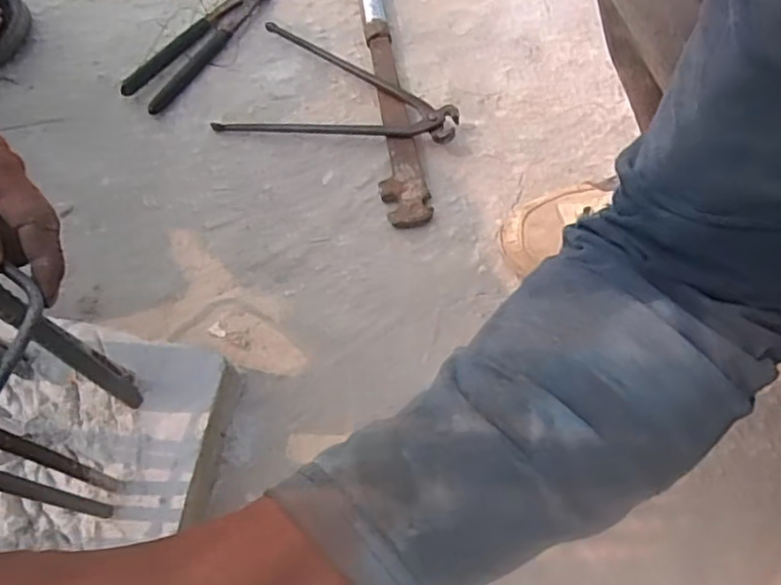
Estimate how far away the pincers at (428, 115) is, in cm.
66.8
